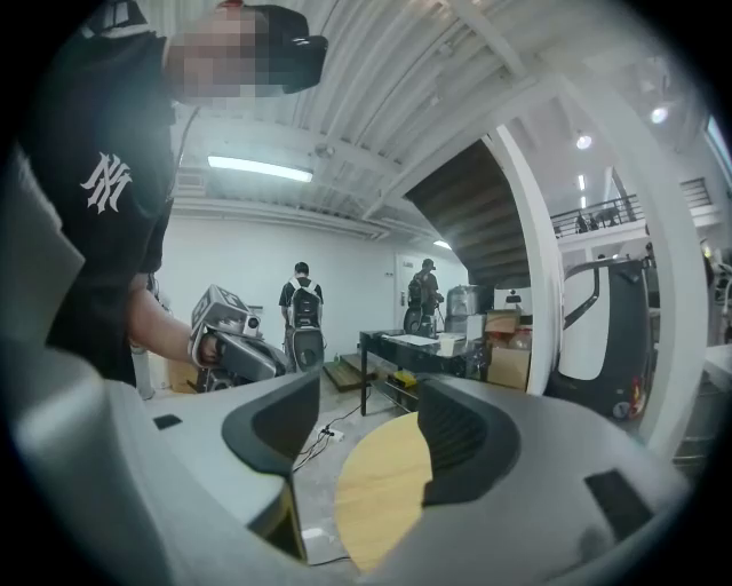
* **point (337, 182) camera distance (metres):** 2.26
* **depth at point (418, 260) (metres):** 4.15
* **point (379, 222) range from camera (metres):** 2.90
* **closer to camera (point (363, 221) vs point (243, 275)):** point (243, 275)
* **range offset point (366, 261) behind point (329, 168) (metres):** 1.50
